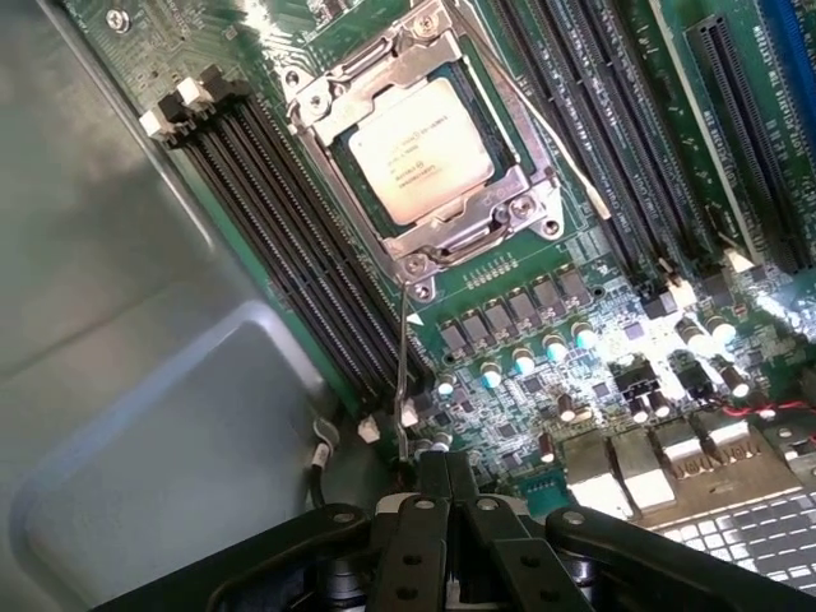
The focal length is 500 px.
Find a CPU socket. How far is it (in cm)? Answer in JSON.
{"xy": [429, 152], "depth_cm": 17.9}
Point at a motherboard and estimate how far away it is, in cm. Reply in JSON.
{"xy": [525, 217], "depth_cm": 18.3}
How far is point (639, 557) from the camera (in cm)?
8.6
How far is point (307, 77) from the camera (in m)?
0.18
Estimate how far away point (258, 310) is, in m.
0.22
